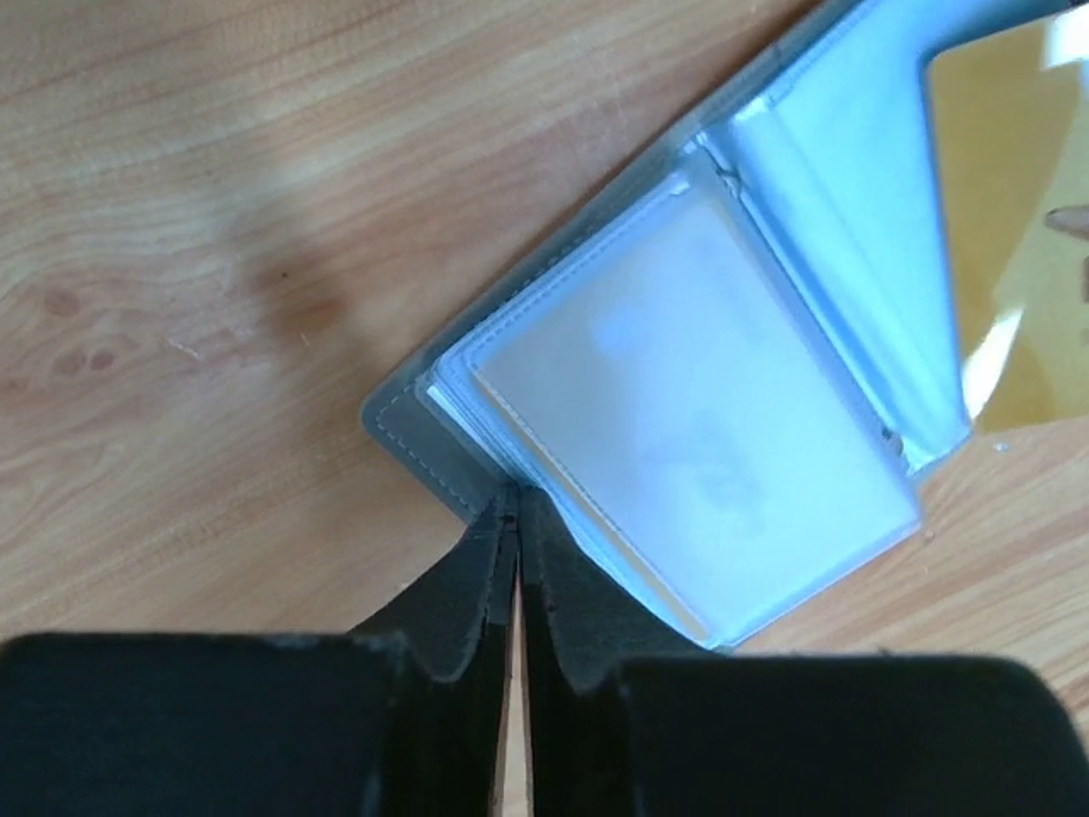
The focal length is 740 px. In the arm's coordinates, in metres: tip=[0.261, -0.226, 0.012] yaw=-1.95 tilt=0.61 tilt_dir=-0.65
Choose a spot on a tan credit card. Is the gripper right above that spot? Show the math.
Tan credit card: pixel (1079, 101)
Where the gripper would land: (512, 491)
Error right in the image ≈ 0.096 m
Error up in the image ≈ 0.077 m
Image right, in the arm's axes = (cos(yaw), sin(yaw)) = (cos(-1.95), sin(-1.95)) = (-0.370, -0.929)
Image up, in the arm's axes = (-sin(yaw), cos(yaw)) = (0.929, -0.370)
Move = error right × image right + error up × image up = 0.096 × (-0.370, -0.929) + 0.077 × (0.929, -0.370) = (0.036, -0.118) m
Target = tip + move = (0.261, -0.226) + (0.036, -0.118) = (0.297, -0.344) m
Length of the move = √(0.036² + (-0.118)²) = 0.123 m
Lined up (within 0.02 m)? 0.123 ≥ 0.02, so no
